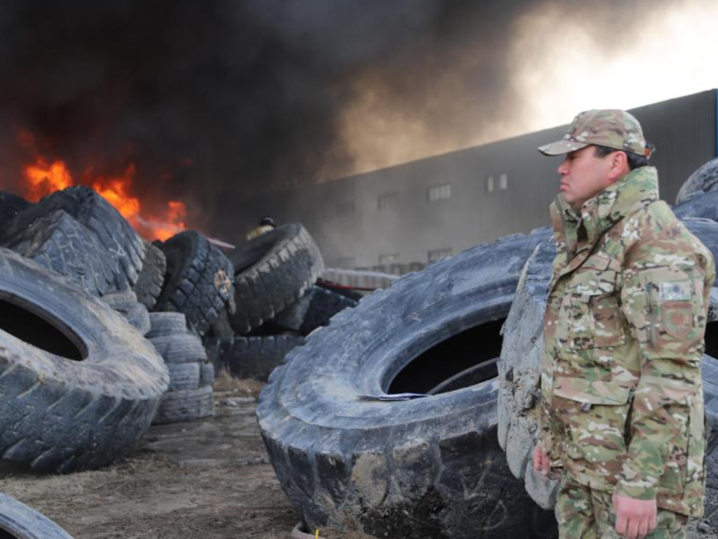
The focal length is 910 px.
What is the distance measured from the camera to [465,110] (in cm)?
3150

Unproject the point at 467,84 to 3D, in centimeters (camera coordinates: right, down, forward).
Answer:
(371, -636, 3126)

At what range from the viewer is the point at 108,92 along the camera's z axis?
25416mm

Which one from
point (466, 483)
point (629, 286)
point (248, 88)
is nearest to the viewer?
point (629, 286)

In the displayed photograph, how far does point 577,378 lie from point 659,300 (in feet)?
0.91

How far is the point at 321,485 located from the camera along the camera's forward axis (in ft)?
11.0

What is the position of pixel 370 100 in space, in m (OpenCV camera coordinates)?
(0.39, -5.70, 30.84)

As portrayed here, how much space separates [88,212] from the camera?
7732mm

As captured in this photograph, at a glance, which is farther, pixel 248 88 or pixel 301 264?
pixel 248 88

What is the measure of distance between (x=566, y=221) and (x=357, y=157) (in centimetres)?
3036

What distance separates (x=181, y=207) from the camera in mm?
30664

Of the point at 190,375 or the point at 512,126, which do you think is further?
the point at 512,126

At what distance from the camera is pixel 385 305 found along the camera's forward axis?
4311mm

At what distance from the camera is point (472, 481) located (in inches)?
118

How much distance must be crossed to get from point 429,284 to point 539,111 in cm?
2847

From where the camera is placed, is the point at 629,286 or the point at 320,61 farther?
the point at 320,61

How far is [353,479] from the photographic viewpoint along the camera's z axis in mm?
3222

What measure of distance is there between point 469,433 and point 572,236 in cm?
108

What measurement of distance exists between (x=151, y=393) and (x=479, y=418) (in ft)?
9.25

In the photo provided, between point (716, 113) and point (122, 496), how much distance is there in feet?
57.5

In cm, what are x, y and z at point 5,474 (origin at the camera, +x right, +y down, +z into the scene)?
(-183, 106, 477)

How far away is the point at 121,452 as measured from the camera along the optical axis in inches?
202

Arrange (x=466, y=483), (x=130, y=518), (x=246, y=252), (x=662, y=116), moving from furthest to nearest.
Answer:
(x=662, y=116), (x=246, y=252), (x=130, y=518), (x=466, y=483)
